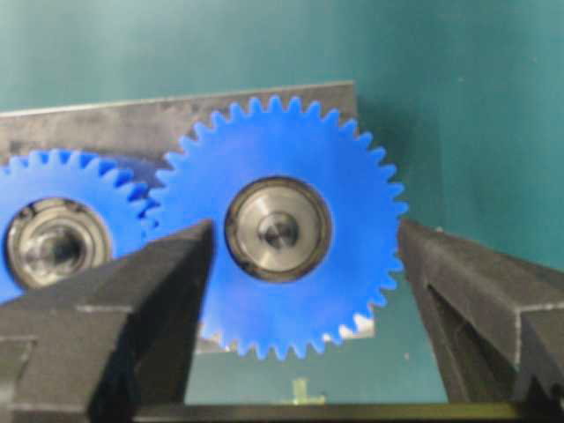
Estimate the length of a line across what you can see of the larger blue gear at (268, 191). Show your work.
Real span ≈ 7.6 cm
Endpoints: (230, 115), (338, 328)
Span in the image = sqrt((338 - 230)^2 + (328 - 115)^2) = 239 px
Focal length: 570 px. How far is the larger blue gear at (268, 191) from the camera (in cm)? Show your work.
Distance = focal length * real span / span in the image = 570 * 7.6 / 239 = 18.1 cm
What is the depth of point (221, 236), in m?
0.181
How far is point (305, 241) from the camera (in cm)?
17.9
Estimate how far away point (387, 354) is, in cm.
25.2
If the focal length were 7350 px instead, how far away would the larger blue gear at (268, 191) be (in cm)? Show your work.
Distance = focal length * real span / span in the image = 7350 * 7.6 / 239 = 233.7 cm
